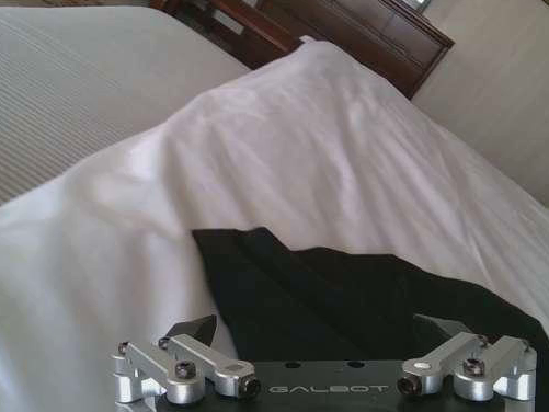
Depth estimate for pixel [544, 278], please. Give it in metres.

0.654

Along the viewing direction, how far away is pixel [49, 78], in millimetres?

682

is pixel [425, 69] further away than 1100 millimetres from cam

yes

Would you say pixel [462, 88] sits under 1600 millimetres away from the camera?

no

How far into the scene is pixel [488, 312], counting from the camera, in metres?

0.410

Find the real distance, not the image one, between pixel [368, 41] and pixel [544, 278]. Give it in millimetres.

2340

